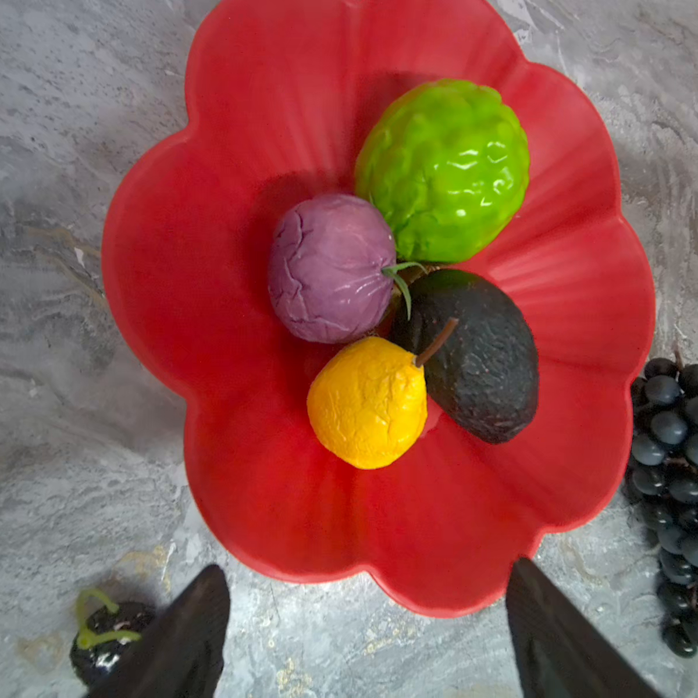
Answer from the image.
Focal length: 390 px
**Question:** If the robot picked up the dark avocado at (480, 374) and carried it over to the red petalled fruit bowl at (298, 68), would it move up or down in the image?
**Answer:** up

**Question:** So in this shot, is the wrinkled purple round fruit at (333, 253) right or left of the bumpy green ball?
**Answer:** left

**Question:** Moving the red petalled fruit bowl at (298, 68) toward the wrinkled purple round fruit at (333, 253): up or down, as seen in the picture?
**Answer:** down

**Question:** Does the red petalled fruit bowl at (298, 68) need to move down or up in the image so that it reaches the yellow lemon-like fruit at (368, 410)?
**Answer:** down

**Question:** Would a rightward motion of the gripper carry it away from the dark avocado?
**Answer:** no

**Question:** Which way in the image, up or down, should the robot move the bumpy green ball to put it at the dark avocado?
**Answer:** down

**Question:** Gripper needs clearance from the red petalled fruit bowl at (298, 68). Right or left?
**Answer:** right

